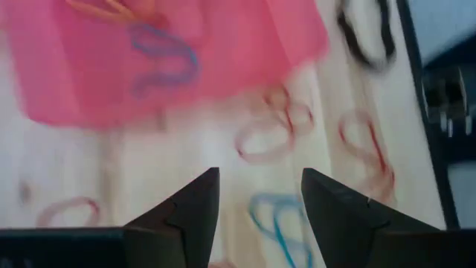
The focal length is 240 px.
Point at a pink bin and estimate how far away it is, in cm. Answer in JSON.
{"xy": [233, 43], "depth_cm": 27.5}
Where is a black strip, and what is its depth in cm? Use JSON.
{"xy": [440, 164], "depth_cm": 30.4}
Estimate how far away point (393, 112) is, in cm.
30.3
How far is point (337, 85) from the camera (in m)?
0.293
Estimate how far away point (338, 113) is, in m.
0.287
